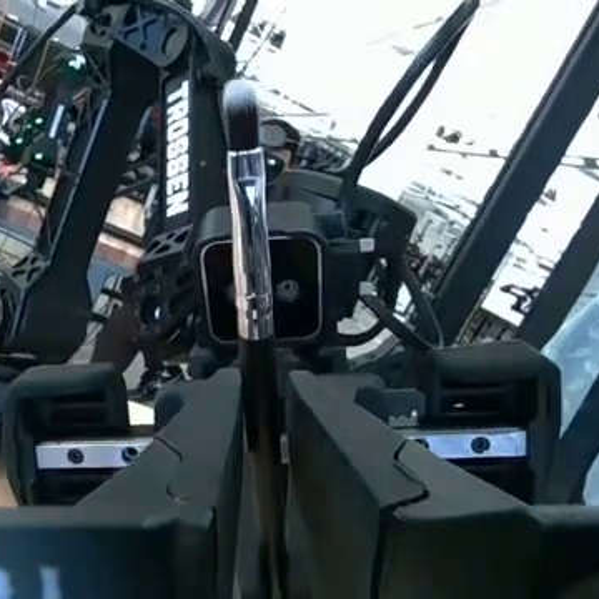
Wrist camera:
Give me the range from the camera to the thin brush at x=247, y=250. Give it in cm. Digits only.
9.2
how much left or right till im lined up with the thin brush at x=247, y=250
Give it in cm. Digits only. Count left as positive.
0.6
